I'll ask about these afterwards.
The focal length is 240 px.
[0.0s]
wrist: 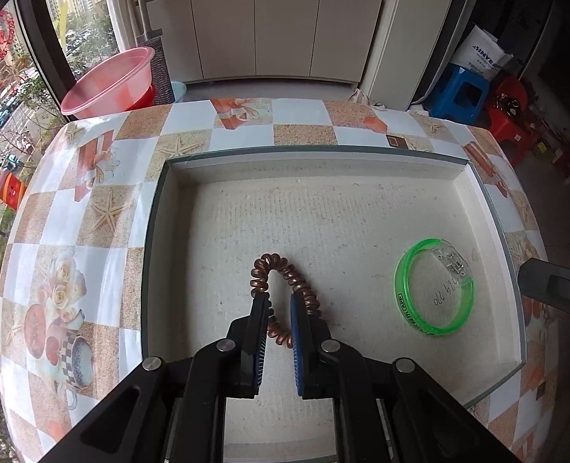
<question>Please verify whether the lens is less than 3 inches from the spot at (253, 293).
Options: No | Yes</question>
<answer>No</answer>
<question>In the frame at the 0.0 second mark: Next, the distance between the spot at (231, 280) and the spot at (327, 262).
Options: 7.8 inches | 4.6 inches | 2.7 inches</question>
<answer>2.7 inches</answer>
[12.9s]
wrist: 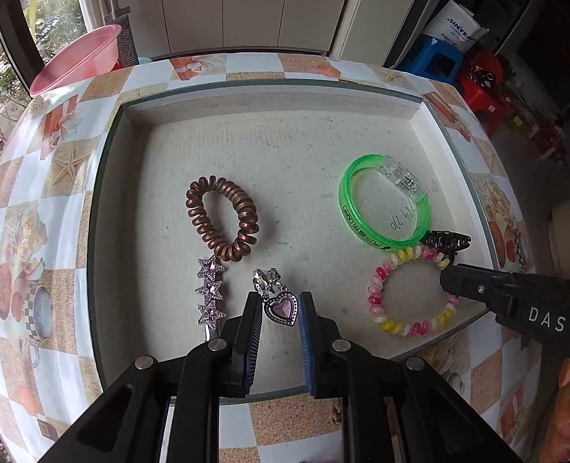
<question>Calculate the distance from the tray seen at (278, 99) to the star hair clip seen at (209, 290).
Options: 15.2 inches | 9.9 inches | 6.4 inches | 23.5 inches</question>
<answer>6.4 inches</answer>
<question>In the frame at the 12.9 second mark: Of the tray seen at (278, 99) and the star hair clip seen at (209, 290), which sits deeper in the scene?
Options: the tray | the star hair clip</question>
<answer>the tray</answer>
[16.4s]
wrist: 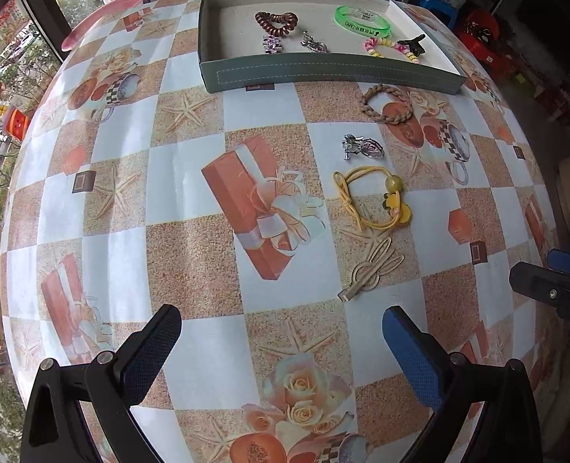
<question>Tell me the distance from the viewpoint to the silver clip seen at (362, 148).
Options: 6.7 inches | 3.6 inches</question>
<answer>6.7 inches</answer>
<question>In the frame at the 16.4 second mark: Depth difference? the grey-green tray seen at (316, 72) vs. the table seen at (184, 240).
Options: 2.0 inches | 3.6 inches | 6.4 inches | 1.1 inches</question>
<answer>1.1 inches</answer>
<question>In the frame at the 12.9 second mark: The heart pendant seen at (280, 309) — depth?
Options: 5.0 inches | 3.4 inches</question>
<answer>5.0 inches</answer>
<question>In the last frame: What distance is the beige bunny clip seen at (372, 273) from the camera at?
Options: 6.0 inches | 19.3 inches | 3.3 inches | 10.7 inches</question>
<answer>6.0 inches</answer>
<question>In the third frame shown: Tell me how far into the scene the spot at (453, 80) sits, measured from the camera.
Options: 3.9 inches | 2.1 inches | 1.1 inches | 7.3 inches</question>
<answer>7.3 inches</answer>
